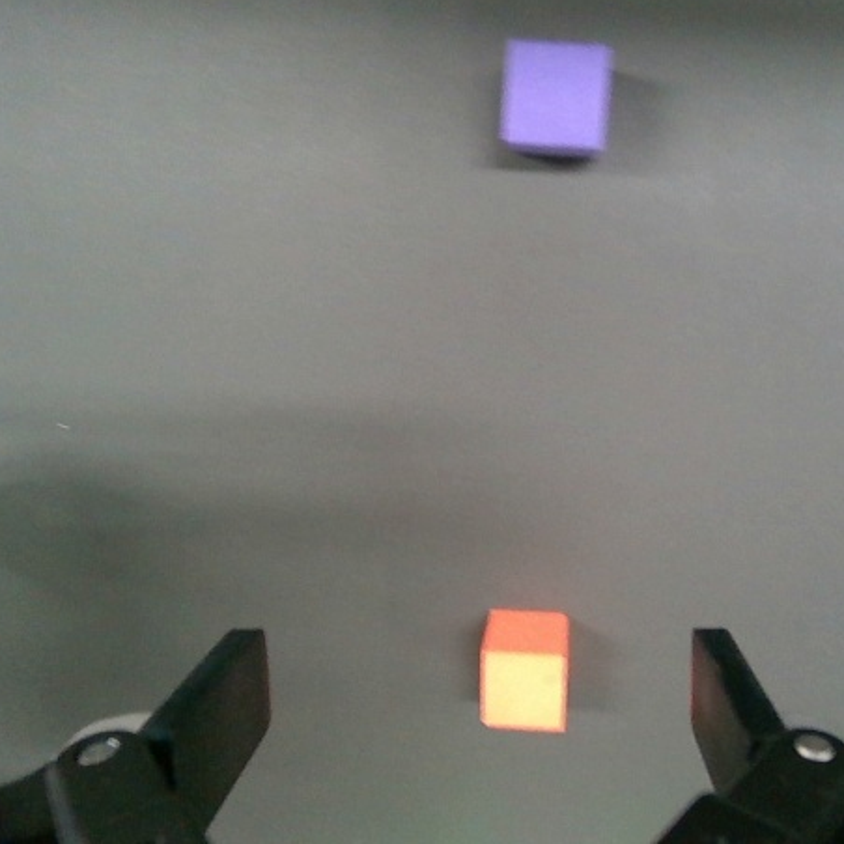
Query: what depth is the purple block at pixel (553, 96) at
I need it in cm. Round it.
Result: Looks like 45 cm.
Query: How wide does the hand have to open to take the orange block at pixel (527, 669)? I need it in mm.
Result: The orange block at pixel (527, 669): about 68 mm.
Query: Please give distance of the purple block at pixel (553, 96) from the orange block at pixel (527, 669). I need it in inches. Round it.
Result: Approximately 16 in.
